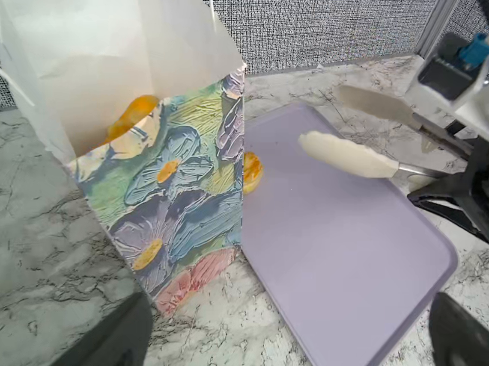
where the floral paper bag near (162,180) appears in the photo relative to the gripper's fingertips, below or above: above
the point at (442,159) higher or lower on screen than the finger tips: higher
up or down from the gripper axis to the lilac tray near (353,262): down
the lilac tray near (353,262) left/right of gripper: right
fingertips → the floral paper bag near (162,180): 0.132 meters
